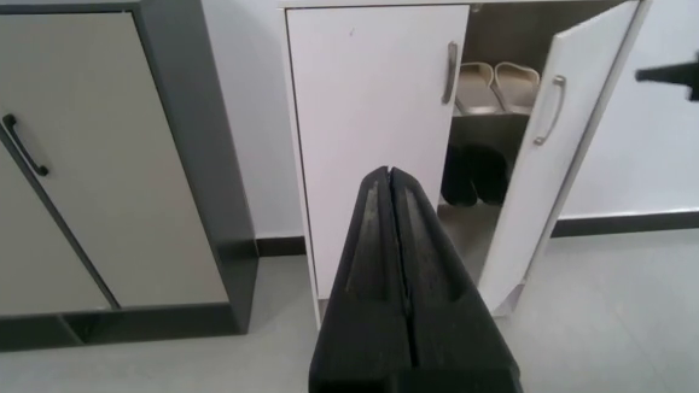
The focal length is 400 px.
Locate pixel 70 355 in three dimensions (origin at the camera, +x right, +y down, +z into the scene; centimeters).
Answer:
(-64.3, 36.7, 93.2)

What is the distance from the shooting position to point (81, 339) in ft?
3.050

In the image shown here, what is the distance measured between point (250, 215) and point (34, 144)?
50.6cm

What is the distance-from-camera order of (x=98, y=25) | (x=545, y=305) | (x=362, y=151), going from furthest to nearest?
1. (x=545, y=305)
2. (x=362, y=151)
3. (x=98, y=25)

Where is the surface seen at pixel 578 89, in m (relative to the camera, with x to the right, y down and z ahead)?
(0.319, -0.149, 0.549)

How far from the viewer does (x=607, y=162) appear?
1.049 m

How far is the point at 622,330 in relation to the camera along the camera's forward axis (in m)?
0.958

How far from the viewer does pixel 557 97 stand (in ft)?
1.710

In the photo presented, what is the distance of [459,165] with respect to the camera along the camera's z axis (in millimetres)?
856

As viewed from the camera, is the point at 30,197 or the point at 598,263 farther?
the point at 598,263

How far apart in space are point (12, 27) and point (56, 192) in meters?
0.259

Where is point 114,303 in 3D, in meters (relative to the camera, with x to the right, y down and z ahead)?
(-0.488, 0.221, 0.835)

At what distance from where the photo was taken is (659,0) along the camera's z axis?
0.790 m

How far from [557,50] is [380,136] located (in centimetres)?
26.0

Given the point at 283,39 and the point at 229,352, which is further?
the point at 229,352

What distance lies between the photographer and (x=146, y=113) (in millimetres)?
563

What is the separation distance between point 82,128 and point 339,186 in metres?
0.384

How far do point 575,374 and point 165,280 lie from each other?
0.909 m

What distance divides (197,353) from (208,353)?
25 mm

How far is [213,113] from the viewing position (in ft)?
2.516

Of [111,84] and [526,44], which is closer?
[111,84]

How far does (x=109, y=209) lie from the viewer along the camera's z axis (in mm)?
671

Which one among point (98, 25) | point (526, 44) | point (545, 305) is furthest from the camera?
point (545, 305)
